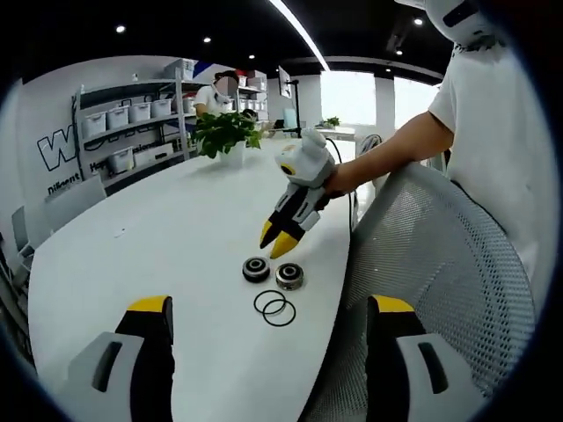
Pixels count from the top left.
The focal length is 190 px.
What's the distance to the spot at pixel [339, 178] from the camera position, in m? 0.297 metres
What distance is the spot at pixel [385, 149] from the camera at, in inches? 10.8 inches
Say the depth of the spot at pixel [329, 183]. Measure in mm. 297 millimetres
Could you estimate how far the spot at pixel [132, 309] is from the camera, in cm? 6.9 centimetres
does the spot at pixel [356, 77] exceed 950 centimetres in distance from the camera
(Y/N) N
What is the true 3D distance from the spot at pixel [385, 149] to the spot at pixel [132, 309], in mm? 379 millimetres
